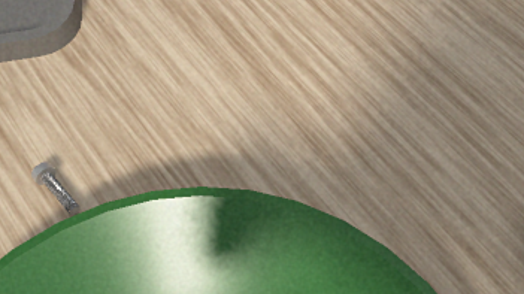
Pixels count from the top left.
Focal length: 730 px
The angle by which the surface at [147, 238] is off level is 35 degrees.
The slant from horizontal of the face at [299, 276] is 35 degrees.
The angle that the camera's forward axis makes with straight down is 30 degrees.
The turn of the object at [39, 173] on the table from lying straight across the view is 48 degrees.
